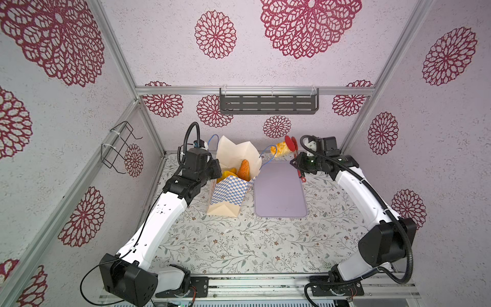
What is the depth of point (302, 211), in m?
0.967
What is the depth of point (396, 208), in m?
0.857
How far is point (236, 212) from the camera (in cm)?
92.5
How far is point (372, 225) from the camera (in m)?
0.466
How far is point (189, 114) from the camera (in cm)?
107.3
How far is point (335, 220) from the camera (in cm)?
94.1
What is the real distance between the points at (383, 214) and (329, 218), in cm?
51.6
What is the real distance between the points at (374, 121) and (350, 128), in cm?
15.3
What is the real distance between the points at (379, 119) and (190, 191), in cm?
98.9
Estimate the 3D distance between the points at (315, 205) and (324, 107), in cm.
53.5
